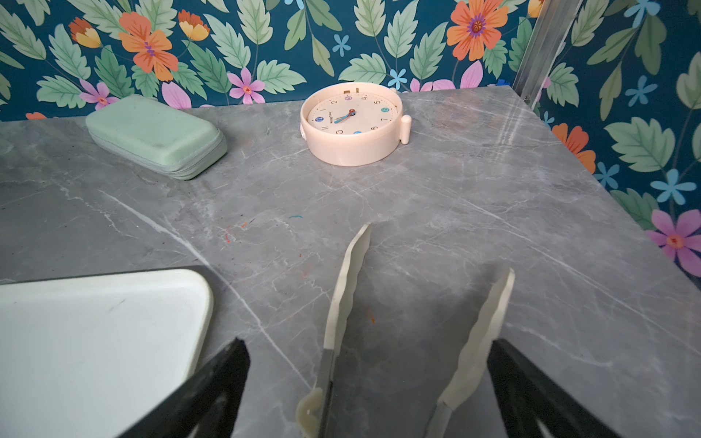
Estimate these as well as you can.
Looking at this photo, what's the depth of the surface at column 137, row 126 in m?
Approximately 0.28 m
Compute the norm of the vector from the surface at column 597, row 75 to the surface at column 647, row 364. Give it in m.
Approximately 0.32 m
Can you estimate how far the surface at column 137, row 126 is from the surface at column 646, row 93 in m?
Approximately 0.56 m
Tell me how much more distant the surface at column 646, row 93 is than the surface at column 164, row 353. Give it in m.
Approximately 0.10 m
Is the surface at column 465, row 95 farther from the camera than the surface at column 539, row 268? (yes/no)
Yes
Say which is nearer to the lens: the surface at column 647, row 364 or the surface at column 597, row 75.
The surface at column 647, row 364
I'm wondering how far the surface at column 465, row 95 is from the surface at column 539, row 268. Give it in m.
Approximately 0.28 m
